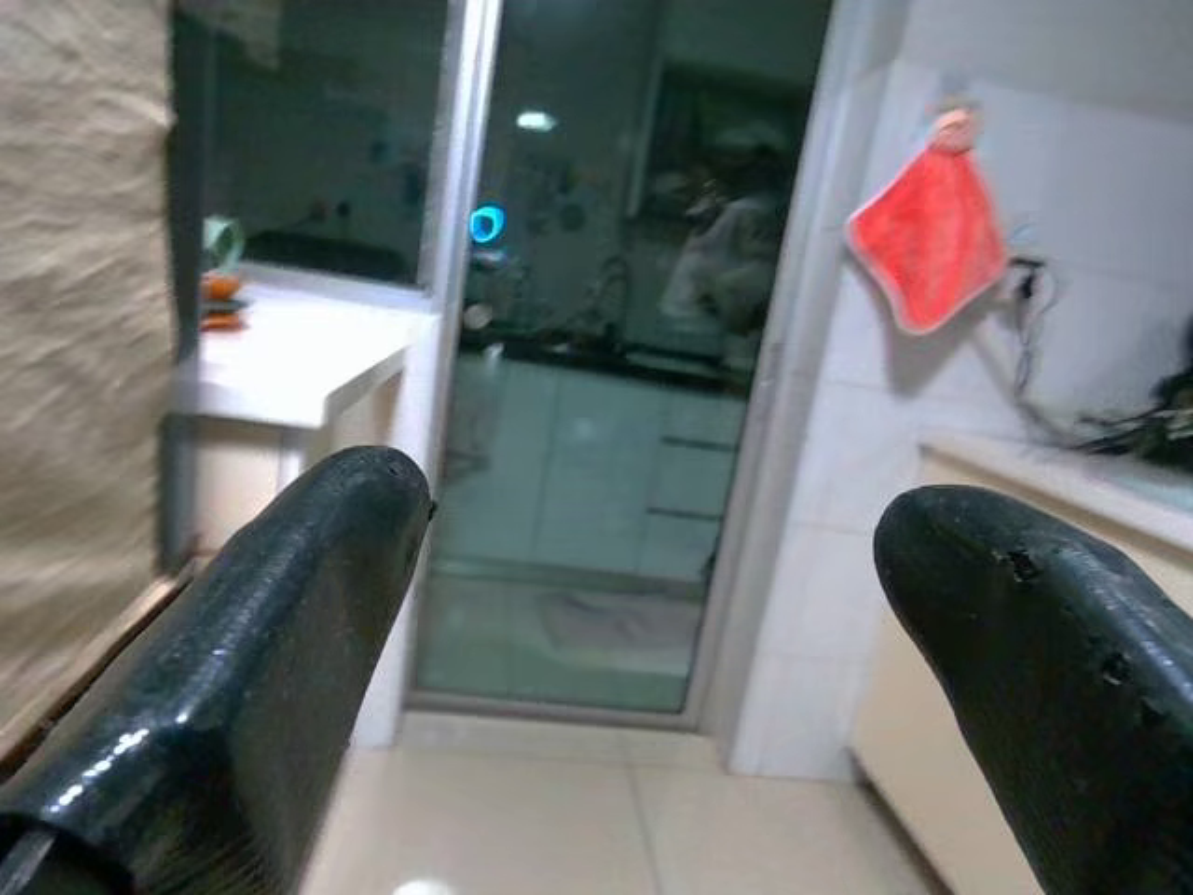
The estimated width of the red towel is 0.205 m.
Ranking the red towel and the beige cloth @ (84, 75) by depth, the farther comes out as the red towel.
